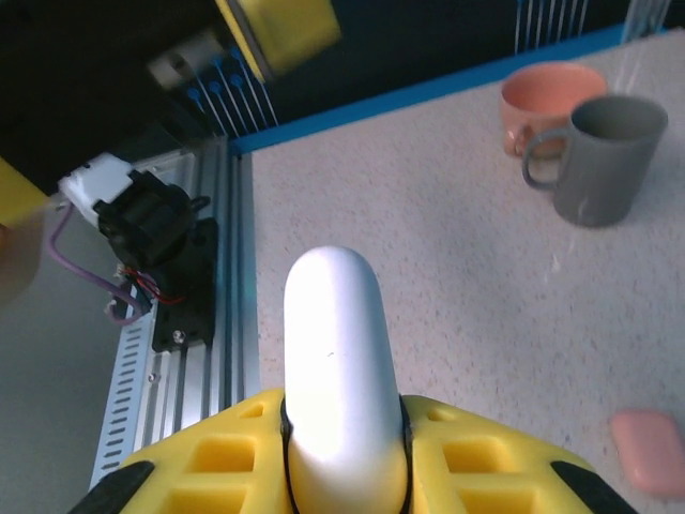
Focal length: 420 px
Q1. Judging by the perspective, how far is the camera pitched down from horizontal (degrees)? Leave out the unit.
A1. 48

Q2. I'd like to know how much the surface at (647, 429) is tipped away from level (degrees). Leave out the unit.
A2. 3

